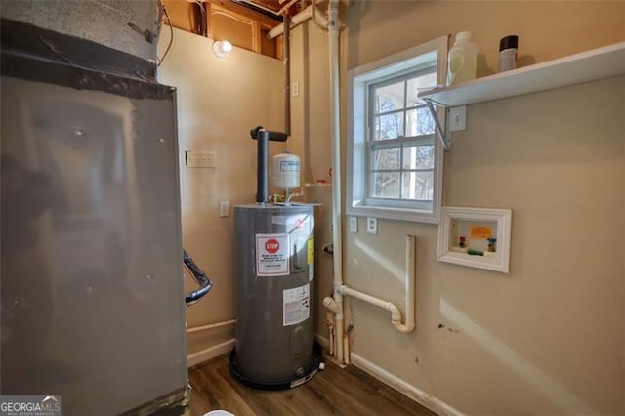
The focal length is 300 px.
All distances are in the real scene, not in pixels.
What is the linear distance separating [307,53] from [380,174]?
114 centimetres

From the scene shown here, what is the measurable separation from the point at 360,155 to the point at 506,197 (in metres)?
0.96

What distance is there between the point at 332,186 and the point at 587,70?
1.42 metres

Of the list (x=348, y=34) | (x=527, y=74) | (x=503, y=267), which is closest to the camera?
(x=527, y=74)

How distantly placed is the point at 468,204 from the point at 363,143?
2.81ft

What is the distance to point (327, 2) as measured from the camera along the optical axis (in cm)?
213

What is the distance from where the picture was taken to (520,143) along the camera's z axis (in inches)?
53.4

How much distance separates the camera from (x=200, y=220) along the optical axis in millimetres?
2215

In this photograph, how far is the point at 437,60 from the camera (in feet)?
5.24

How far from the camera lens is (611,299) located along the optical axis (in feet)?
3.87

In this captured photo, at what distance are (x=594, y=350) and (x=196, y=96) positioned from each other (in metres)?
2.58

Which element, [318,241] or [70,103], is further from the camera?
[318,241]

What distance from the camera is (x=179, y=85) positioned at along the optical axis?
206cm

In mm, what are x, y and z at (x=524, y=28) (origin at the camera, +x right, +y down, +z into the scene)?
(928, -783, 1315)

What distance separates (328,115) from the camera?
2.26m

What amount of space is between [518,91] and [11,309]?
1.78 metres

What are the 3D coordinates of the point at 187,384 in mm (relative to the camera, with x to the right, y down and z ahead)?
(-341, 479, 818)

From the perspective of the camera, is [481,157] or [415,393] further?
[415,393]

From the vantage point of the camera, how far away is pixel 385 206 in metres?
2.02

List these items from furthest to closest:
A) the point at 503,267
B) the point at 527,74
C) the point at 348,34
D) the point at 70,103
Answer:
the point at 348,34, the point at 503,267, the point at 527,74, the point at 70,103

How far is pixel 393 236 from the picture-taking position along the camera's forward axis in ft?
6.23

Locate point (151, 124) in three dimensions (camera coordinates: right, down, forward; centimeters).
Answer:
(-38, -20, 71)

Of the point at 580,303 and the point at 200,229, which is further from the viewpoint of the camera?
the point at 200,229
